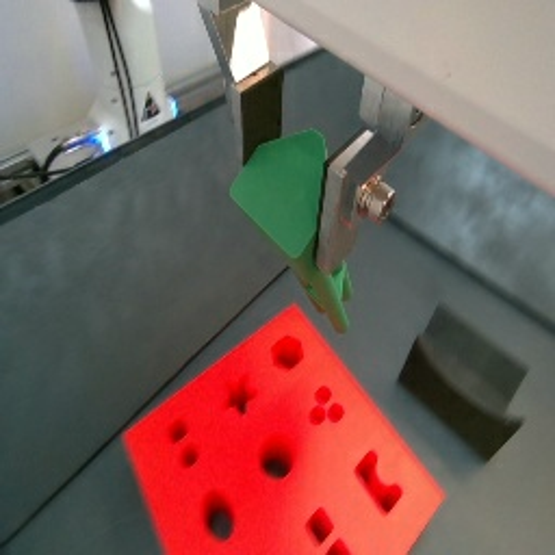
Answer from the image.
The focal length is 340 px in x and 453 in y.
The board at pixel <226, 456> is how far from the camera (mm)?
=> I'd say 340 mm.
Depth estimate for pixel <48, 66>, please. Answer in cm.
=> It's 72.0 cm away.
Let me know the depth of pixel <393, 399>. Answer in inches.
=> Approximately 17.2 in.
